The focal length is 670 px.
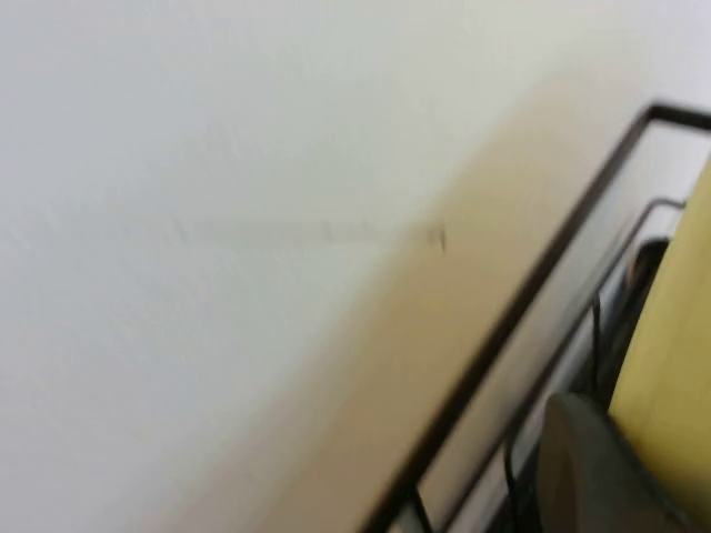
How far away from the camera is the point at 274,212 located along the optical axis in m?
0.174

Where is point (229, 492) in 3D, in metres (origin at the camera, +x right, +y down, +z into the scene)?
(-0.036, 0.061, 0.189)

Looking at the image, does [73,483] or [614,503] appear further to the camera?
[73,483]

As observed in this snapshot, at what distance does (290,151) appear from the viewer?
172 millimetres

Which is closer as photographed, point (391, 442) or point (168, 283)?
point (168, 283)

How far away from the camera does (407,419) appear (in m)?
0.248

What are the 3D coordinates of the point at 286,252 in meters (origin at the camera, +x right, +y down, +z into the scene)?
(-0.019, -0.005, 0.180)

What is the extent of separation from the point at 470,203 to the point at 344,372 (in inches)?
3.00

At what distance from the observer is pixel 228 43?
0.498ft

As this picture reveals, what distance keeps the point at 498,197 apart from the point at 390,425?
93 mm

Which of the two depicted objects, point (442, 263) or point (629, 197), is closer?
point (442, 263)

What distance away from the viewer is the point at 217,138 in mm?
155

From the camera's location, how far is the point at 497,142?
0.243 m

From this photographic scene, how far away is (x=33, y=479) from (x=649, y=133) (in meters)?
0.323

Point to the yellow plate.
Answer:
[678, 334]

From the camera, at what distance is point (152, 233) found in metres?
0.149

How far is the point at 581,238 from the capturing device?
323 mm

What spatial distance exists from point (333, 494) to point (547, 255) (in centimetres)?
14.1
